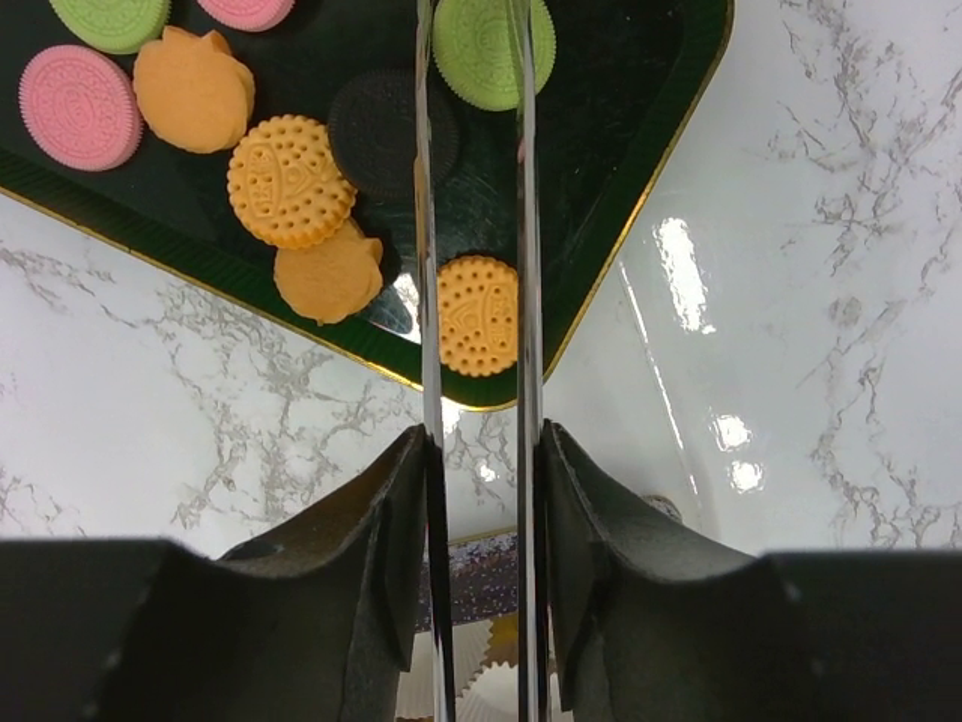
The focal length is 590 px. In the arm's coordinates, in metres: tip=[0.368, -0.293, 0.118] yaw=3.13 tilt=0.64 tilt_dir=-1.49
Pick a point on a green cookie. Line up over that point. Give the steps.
Green cookie: at (111, 26)
Spot straight below the gripper: (500, 355)
Gap right in the picture ≈ -0.140 m
Gap up in the picture ≈ 0.121 m
Picture right, in the arm's axes = (cos(yaw), sin(yaw)) = (cos(3.13), sin(3.13)) = (-1.000, 0.012)
Picture up, in the arm's axes = (-sin(yaw), cos(yaw)) = (-0.012, -1.000)
Move = gap right × picture right + gap up × picture up = -0.140 × (-1.000, 0.012) + 0.121 × (-0.012, -1.000) = (0.139, -0.123) m
Goal = tip + move = (0.368, -0.293) + (0.139, -0.123) = (0.507, -0.416) m
Length of the move = √(0.139² + (-0.123)²) = 0.186 m
Lined up before moving (within 0.02 m)? 0.186 ≥ 0.02, so no
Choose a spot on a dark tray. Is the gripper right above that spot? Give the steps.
Dark tray: at (636, 63)
Spot straight below the gripper: (500, 355)
Gap right in the picture ≈ 0.050 m
Gap up in the picture ≈ 0.108 m
Picture right, in the arm's axes = (cos(yaw), sin(yaw)) = (cos(3.13), sin(3.13)) = (-1.000, 0.012)
Picture up, in the arm's axes = (-sin(yaw), cos(yaw)) = (-0.012, -1.000)
Move = gap right × picture right + gap up × picture up = 0.050 × (-1.000, 0.012) + 0.108 × (-0.012, -1.000) = (-0.051, -0.107) m
Goal = tip + move = (0.368, -0.293) + (-0.051, -0.107) = (0.317, -0.400) m
Length of the move = √((-0.051)² + (-0.107)²) = 0.119 m
Lined up (within 0.02 m)? 0.119 ≥ 0.02, so no
